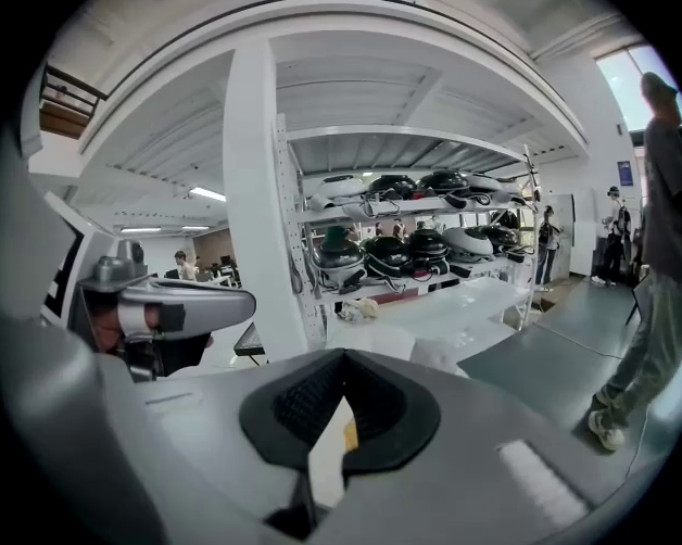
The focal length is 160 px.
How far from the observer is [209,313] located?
0.315 ft

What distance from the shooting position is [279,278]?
675 mm

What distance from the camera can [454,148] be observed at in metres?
0.81

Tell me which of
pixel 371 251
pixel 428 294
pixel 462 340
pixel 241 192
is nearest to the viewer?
pixel 241 192

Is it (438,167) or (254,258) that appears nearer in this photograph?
(254,258)

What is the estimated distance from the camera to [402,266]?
2.850 ft

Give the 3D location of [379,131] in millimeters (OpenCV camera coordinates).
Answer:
(187, -698, 652)

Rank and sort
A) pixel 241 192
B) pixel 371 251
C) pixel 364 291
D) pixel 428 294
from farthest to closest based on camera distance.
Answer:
pixel 428 294
pixel 371 251
pixel 364 291
pixel 241 192

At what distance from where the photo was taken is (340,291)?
77.9 cm

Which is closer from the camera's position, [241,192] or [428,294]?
[241,192]

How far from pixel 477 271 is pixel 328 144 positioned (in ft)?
3.85

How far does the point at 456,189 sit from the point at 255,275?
45.74 inches

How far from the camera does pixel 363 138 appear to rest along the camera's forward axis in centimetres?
74.8

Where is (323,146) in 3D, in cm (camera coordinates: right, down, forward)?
(-10.6, -71.8, 79.3)

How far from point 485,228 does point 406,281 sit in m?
0.90

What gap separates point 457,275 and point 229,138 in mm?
1322

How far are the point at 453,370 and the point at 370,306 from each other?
74.2cm

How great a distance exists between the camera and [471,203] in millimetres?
752

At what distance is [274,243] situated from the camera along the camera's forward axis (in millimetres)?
644

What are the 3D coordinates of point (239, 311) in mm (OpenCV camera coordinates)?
(-81, 31, 118)

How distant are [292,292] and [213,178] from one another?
336.7 cm

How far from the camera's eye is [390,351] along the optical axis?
0.74 m
